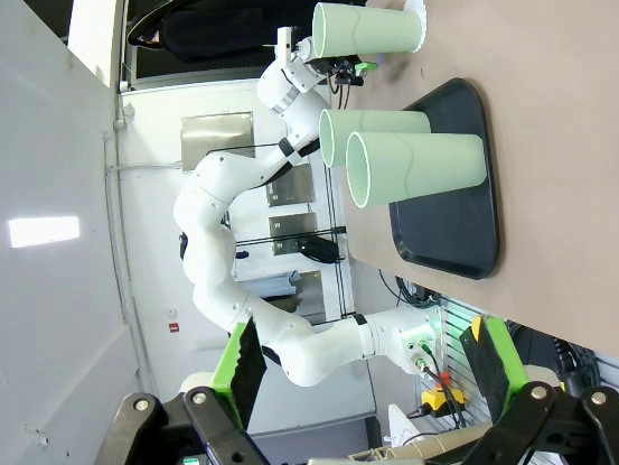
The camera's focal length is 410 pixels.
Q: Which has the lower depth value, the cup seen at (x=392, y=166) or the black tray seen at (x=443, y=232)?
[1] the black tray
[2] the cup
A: 2
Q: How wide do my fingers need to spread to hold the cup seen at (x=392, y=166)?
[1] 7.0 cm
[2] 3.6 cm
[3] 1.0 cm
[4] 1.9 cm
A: 1
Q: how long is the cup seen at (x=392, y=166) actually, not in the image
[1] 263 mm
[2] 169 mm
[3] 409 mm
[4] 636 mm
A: 2
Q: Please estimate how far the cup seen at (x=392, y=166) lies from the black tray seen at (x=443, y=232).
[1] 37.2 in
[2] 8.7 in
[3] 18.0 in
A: 2
